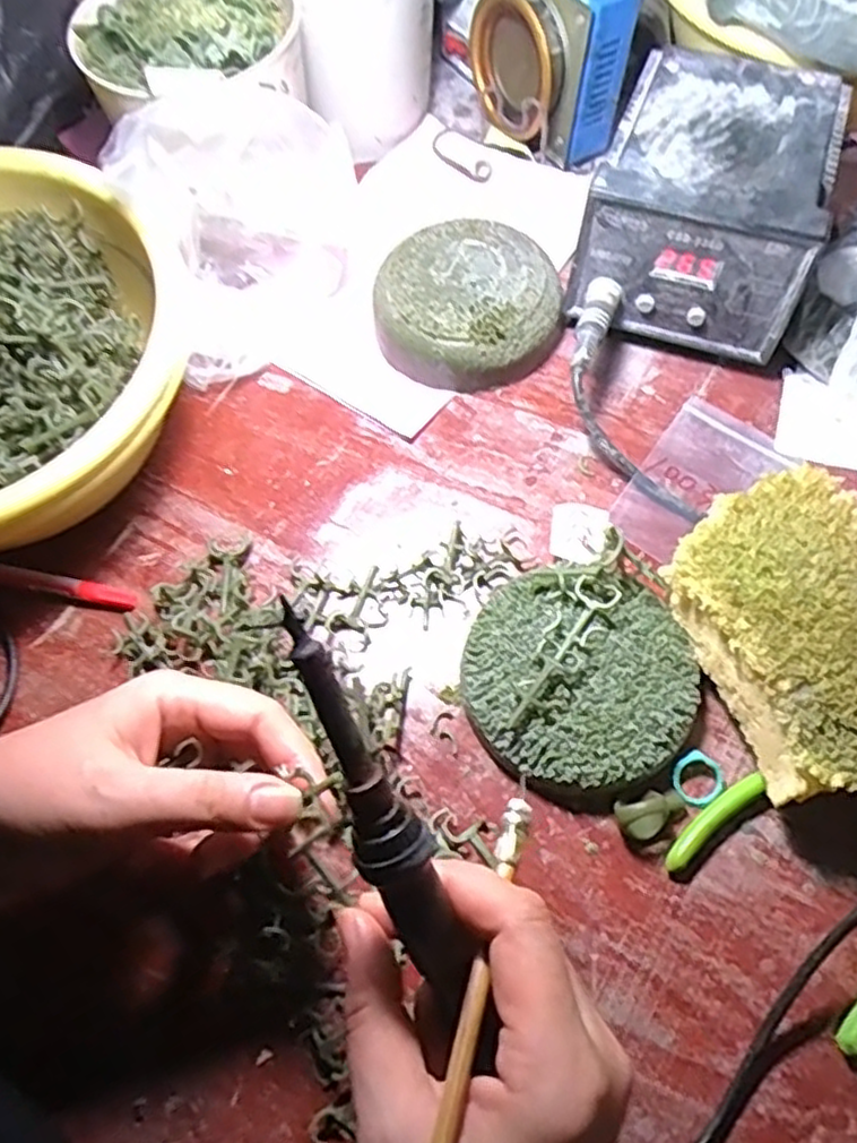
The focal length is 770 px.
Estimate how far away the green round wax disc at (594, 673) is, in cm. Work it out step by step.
Edges: (581, 566), (581, 811)
Physical span ~ 11.2 cm
Span in pixels = 811 - 566 = 245 px
Depth = focal length * physical span / span in pixels = 770 * 11.2 / 245 = 35.2 cm
